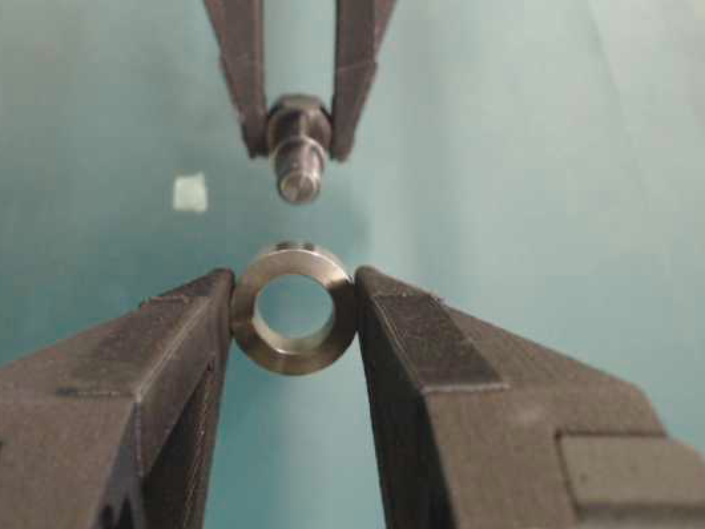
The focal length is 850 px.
From where the picture was taken, the spot at pixel <511, 371> is about 0.091 m away.
The camera is separated from the spot at pixel <87, 161> by 0.312 m.
The spot at pixel <338, 124> and the spot at pixel <87, 161> sit about 0.161 m from each other.
